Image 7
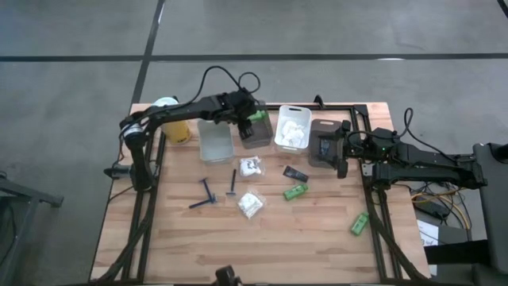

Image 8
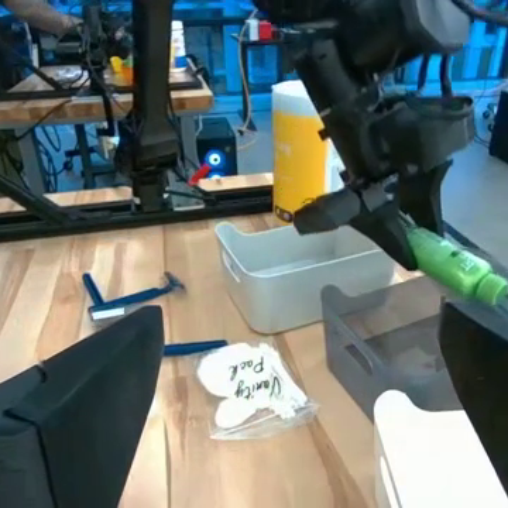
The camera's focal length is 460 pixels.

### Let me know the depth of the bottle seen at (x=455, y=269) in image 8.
Approx. 0.37 m

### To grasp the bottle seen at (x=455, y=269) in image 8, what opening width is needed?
Approx. 0.03 m

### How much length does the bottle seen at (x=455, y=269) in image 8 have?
Approx. 0.09 m

